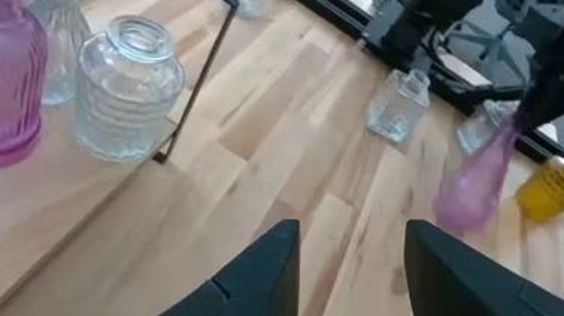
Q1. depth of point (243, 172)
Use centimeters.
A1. about 49 cm

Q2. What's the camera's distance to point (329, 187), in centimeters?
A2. about 53 cm

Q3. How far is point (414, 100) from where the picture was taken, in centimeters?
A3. about 60 cm

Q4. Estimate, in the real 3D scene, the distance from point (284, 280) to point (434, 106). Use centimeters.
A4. about 73 cm

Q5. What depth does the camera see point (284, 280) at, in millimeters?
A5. about 79 mm

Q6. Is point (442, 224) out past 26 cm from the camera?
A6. yes

